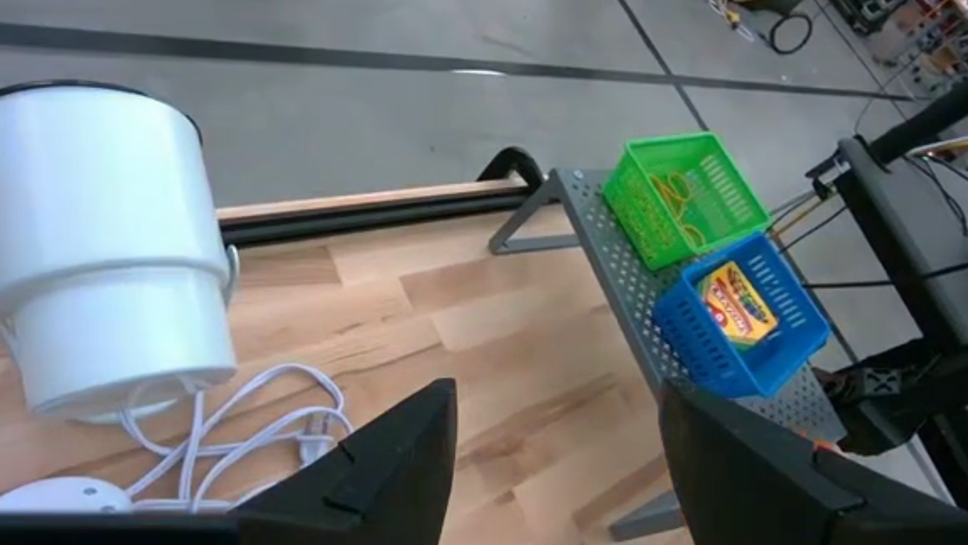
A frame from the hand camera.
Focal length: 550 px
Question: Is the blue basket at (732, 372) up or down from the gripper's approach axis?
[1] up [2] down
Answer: 2

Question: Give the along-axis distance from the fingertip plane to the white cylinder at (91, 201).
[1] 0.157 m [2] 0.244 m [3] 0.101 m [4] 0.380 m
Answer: 1

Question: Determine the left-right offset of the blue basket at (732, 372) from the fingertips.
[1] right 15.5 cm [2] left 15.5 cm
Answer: 1

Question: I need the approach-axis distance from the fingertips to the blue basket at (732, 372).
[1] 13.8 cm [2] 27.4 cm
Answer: 2

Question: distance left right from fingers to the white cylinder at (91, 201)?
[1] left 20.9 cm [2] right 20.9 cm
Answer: 1

